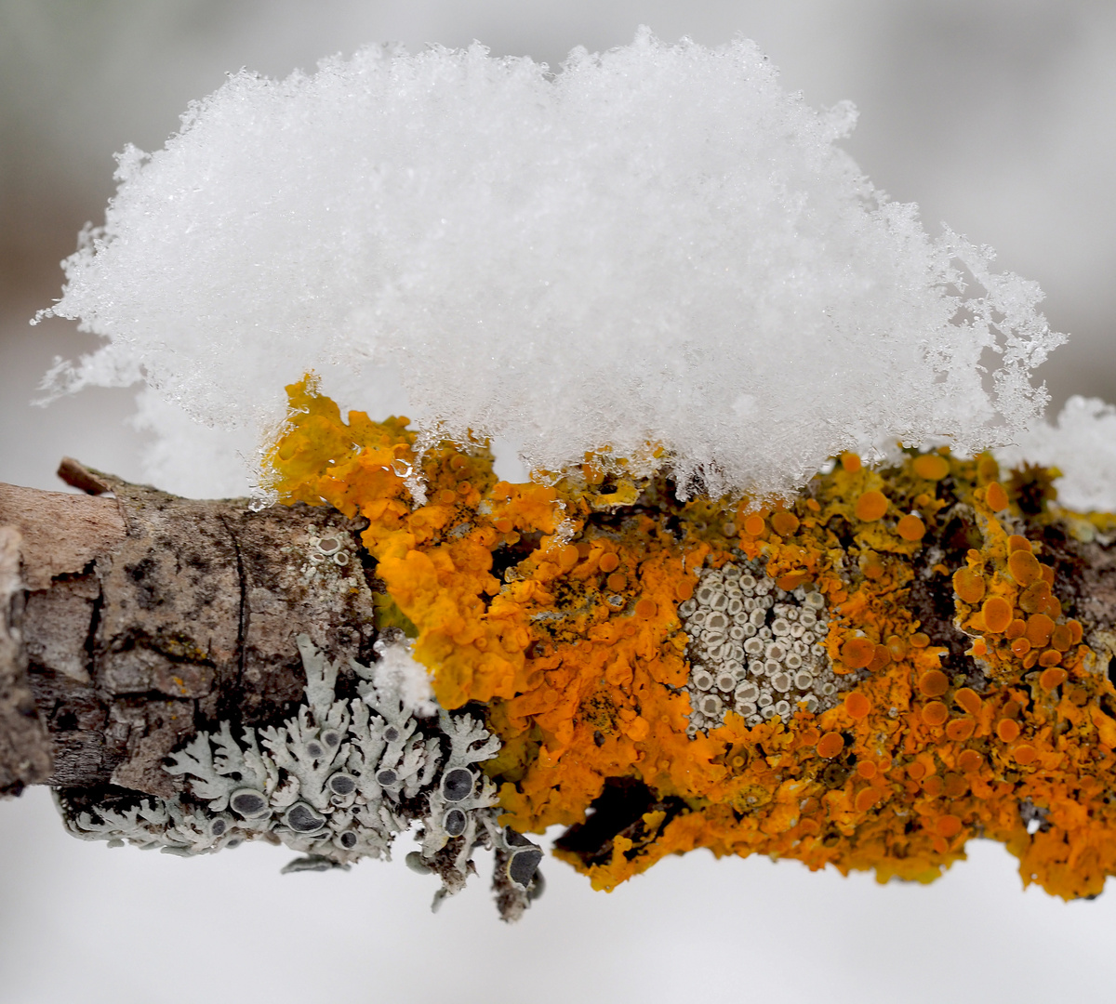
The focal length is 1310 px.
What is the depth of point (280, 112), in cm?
7.0
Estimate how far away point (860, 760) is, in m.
0.074
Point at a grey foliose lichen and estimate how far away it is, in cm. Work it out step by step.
Pixel: (336, 786)
Edge pixels: (61, 796), (493, 786)
Apparent span = sqrt((493 - 61)^2 + (796 - 786)^2) = 432 px
Physical span ≈ 2.3 cm
Distance = focal length * physical span / apparent span = 1310 * 2.3 / 432 = 7.0 cm
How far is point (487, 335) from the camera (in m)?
0.067
